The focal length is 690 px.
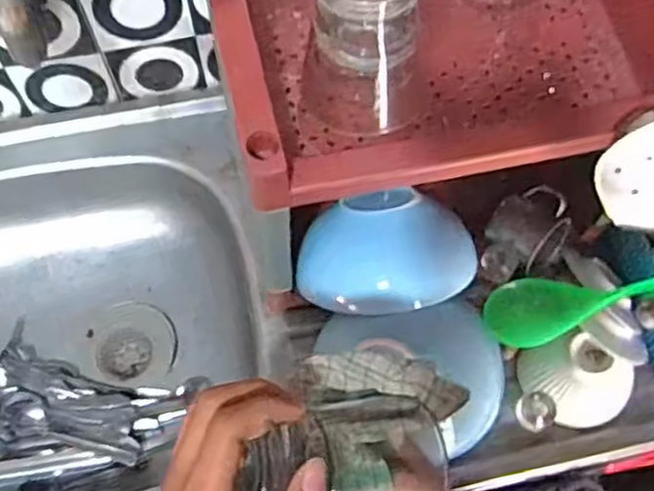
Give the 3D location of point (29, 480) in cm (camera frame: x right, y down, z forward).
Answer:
(-32.9, 26.1, 74.5)

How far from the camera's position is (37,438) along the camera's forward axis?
0.773 m

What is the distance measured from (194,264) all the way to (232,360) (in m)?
0.132

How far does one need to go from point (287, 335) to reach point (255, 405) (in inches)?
15.68

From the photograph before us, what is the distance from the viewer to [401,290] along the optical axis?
63.9cm

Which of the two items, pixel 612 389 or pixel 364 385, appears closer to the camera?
pixel 364 385

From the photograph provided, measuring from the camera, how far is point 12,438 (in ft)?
2.550

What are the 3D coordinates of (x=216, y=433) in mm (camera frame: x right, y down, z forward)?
(-51, 87, 314)

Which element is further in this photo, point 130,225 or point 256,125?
point 130,225

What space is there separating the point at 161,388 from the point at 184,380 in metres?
0.029

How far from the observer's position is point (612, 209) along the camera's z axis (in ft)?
1.478

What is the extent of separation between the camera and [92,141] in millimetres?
835

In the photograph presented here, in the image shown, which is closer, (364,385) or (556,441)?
(364,385)

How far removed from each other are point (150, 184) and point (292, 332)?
0.275m

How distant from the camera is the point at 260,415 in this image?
32.2cm

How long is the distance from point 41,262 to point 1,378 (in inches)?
5.98

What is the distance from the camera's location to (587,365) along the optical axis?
2.082 ft

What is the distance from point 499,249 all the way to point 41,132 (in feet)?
1.815

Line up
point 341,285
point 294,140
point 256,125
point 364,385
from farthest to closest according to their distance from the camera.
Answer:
point 341,285
point 294,140
point 256,125
point 364,385

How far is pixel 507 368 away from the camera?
68.7 cm

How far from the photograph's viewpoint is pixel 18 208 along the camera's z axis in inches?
33.46

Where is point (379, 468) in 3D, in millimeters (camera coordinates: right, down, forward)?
(29, 124, 374)

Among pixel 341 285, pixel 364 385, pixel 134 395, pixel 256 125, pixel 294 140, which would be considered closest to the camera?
pixel 364 385
